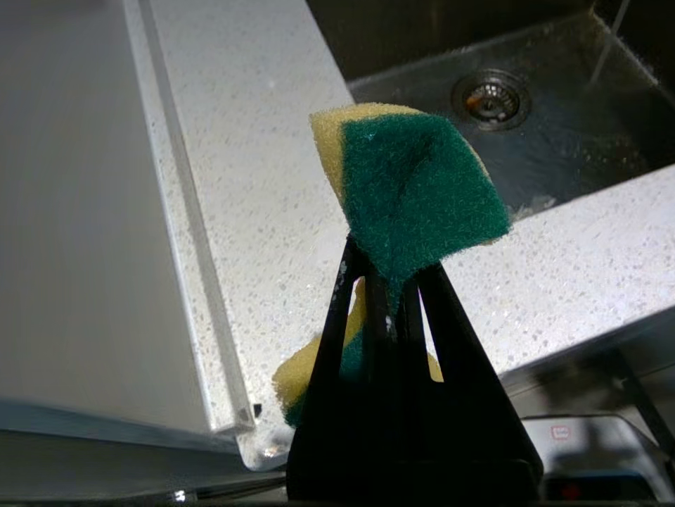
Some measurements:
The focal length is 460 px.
**closer one? point <309, 232> / point <600, 393>**
point <309, 232>

**Calculate the distance from point <474, 37> to the pale speckled stone counter at <262, 141>.**
approx. 18.3 inches

**Where along the depth axis is the pale speckled stone counter at <262, 141>, counting from the camera?**
approx. 16.1 inches

**How far away from the viewer does point <173, 96> sit?**
approx. 17.3 inches

